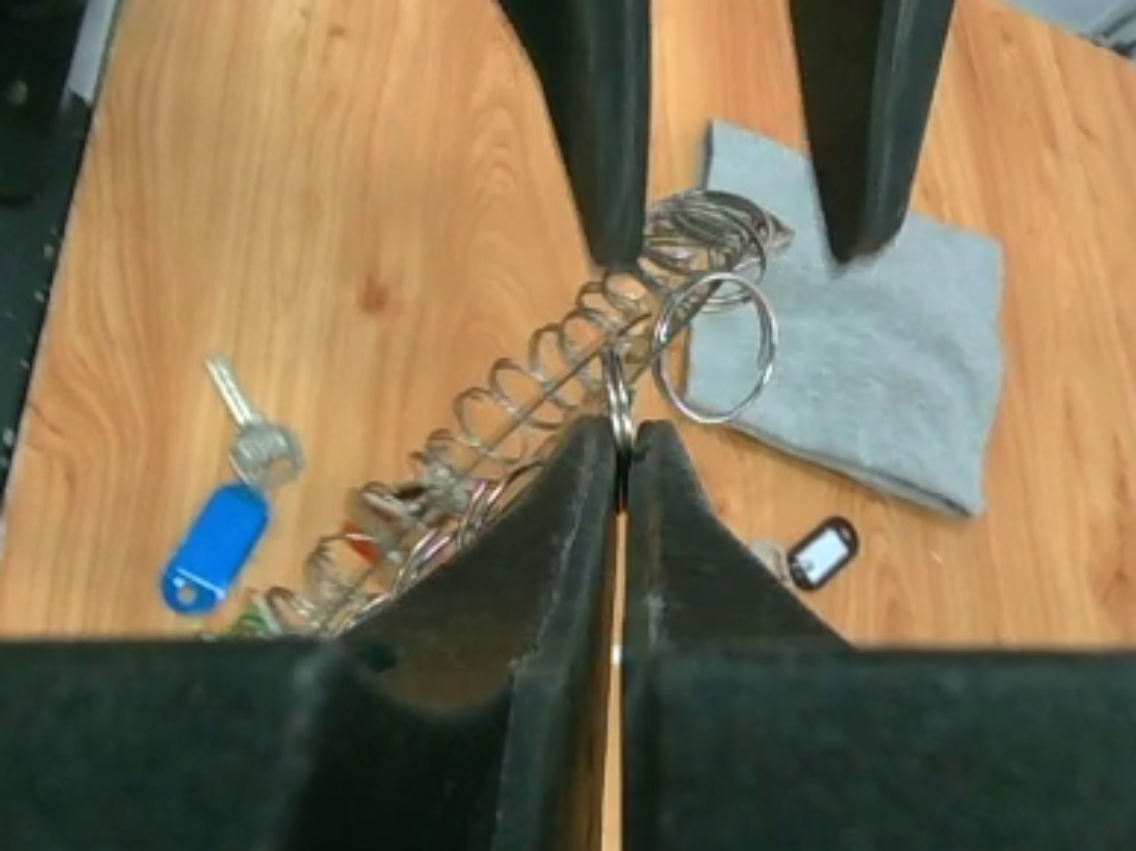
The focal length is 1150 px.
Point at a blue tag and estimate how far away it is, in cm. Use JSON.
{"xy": [224, 538], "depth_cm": 39.1}
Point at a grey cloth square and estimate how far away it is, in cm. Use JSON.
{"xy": [890, 362], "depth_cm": 56.2}
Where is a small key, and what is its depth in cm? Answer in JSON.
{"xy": [262, 453], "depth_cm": 41.3}
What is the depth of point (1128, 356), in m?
0.731
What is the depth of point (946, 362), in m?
0.583
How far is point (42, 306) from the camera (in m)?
0.398
